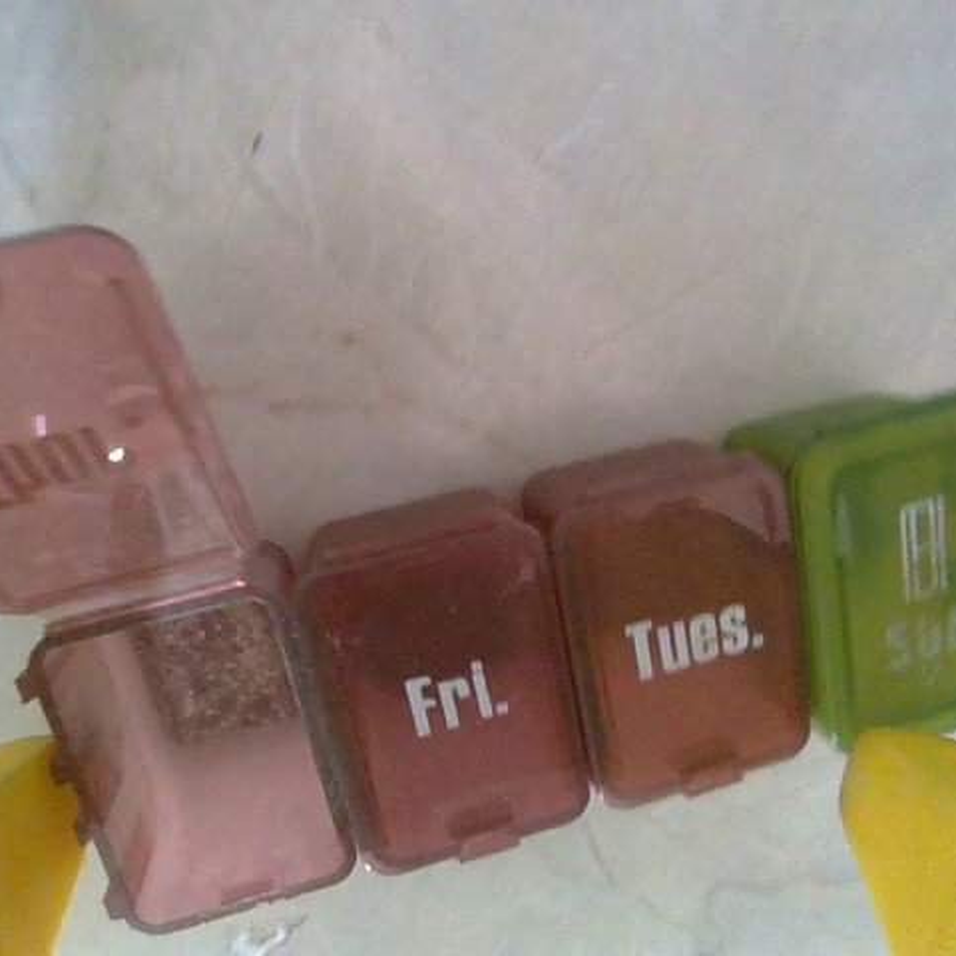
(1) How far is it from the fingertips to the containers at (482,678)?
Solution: Something like 15 millimeters.
